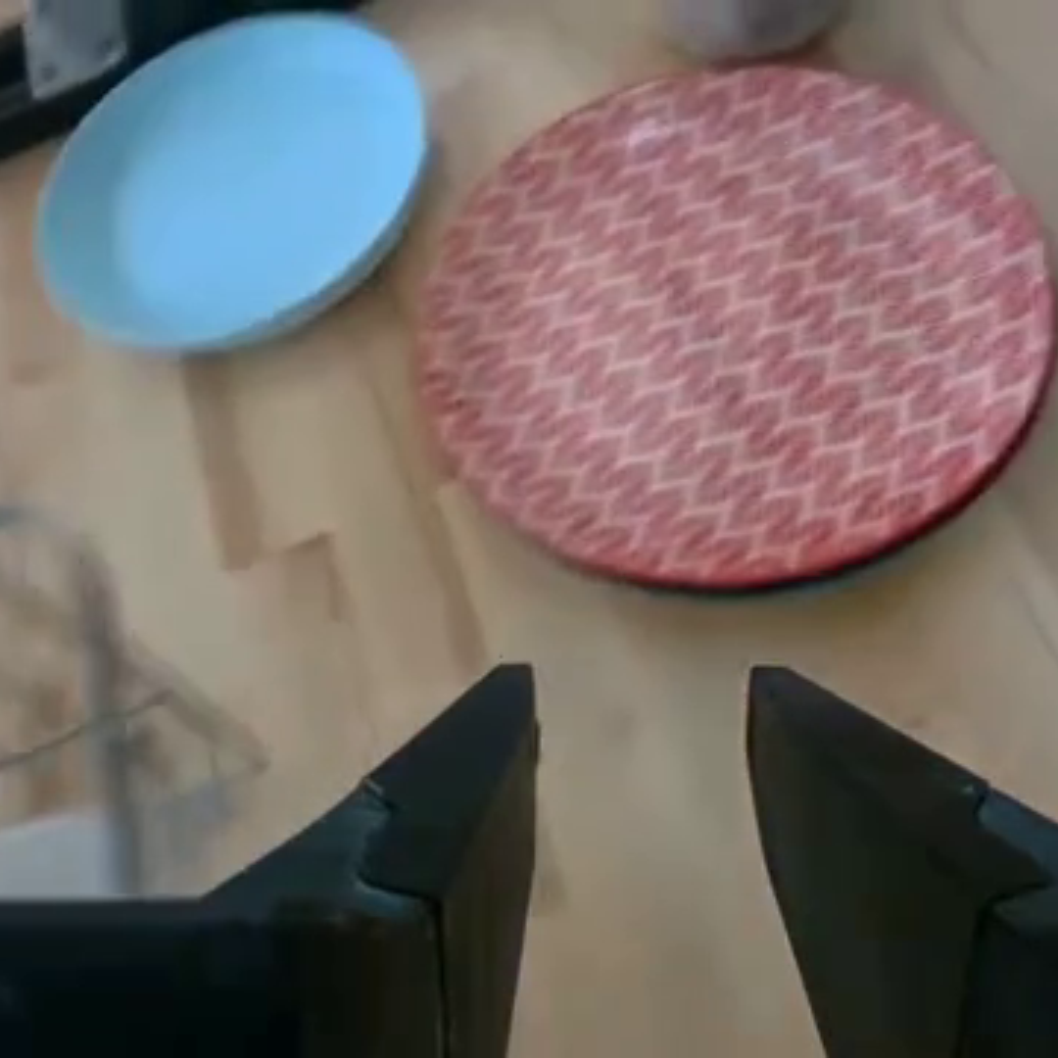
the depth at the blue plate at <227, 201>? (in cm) 43 centimeters.
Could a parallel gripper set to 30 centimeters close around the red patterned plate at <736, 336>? Yes.
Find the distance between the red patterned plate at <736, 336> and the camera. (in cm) 33 centimeters.
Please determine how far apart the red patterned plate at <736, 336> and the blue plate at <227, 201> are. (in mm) 246 millimeters.
